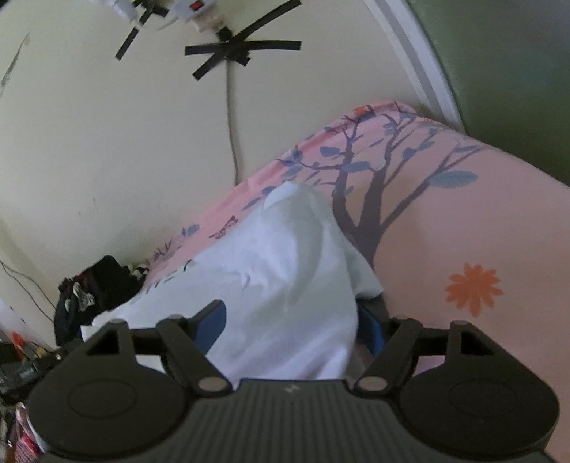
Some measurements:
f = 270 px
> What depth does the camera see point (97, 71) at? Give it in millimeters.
400 mm
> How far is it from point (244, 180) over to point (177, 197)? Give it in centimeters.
15.4 cm
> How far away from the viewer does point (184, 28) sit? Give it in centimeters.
37.6 cm
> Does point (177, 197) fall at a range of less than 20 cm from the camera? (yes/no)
no
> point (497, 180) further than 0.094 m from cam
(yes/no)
yes
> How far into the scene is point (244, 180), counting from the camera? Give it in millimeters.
537 mm
